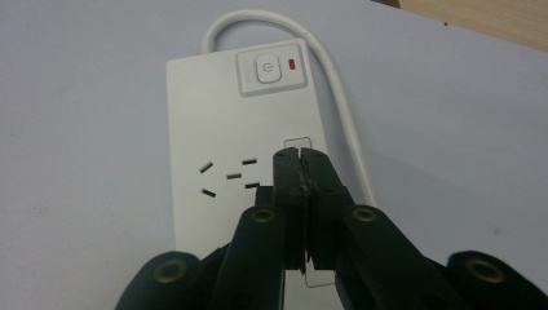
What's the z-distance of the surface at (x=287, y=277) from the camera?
0.134 meters.
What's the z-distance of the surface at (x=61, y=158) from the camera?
0.183 meters.
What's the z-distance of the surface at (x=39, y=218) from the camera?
0.174 meters.
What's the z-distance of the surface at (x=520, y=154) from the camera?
0.162 meters.
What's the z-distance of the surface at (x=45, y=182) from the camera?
0.180 meters.
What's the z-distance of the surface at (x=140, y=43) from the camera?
0.199 meters.
